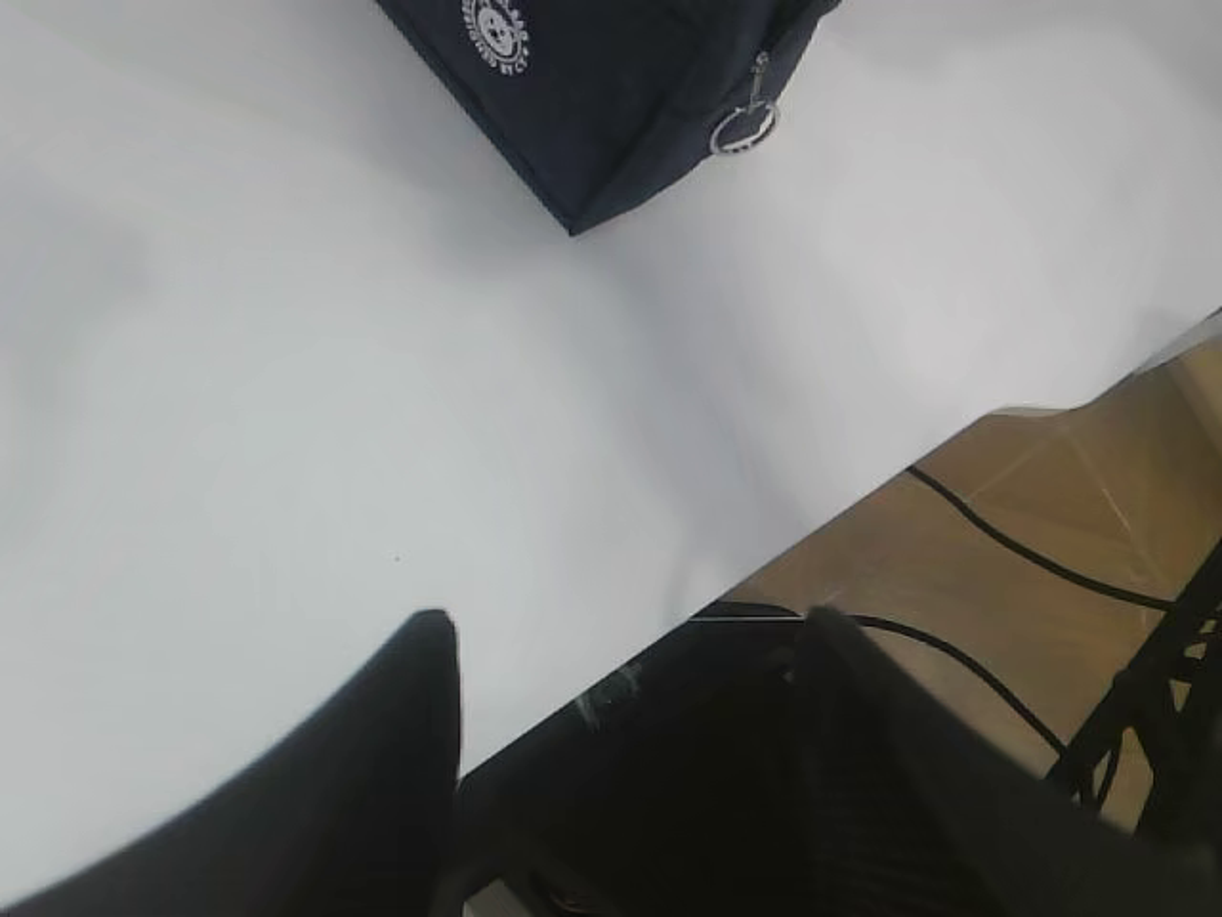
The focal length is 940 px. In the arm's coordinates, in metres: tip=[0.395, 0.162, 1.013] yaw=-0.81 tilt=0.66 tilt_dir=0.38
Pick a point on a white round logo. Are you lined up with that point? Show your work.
White round logo: at (499, 33)
Spot straight below the gripper: (429, 660)
Error right in the picture: about 0.006 m
Error up in the picture: about 0.229 m
Picture right, in the arm's axes = (cos(yaw), sin(yaw)) = (cos(-0.81), sin(-0.81)) = (0.689, -0.724)
Picture up, in the arm's axes = (-sin(yaw), cos(yaw)) = (0.724, 0.689)
Move = error right * picture right + error up * picture up = 0.006 * (0.689, -0.724) + 0.229 * (0.724, 0.689) = (0.170, 0.153) m
Target = tip + move = (0.395, 0.162) + (0.170, 0.153) = (0.565, 0.315) m
Length of the move = sqrt(0.170^2 + 0.153^2) = 0.229 m
Lined up (within 0.02 m)? 0.229 >= 0.02, so no
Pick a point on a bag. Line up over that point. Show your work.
Bag: at (604, 100)
Spot straight below the gripper: (429, 660)
Error right in the picture: about 0.043 m
Error up in the picture: about 0.198 m
Picture right, in the arm's axes = (cos(yaw), sin(yaw)) = (cos(-0.81), sin(-0.81)) = (0.689, -0.724)
Picture up, in the arm's axes = (-sin(yaw), cos(yaw)) = (0.724, 0.689)
Move = error right * picture right + error up * picture up = 0.043 * (0.689, -0.724) + 0.198 * (0.724, 0.689) = (0.173, 0.105) m
Target = tip + move = (0.395, 0.162) + (0.173, 0.105) = (0.568, 0.267) m
Length of the move = sqrt(0.173^2 + 0.105^2) = 0.202 m
Lined up before the move (within 0.02 m)? 0.202 >= 0.02, so no
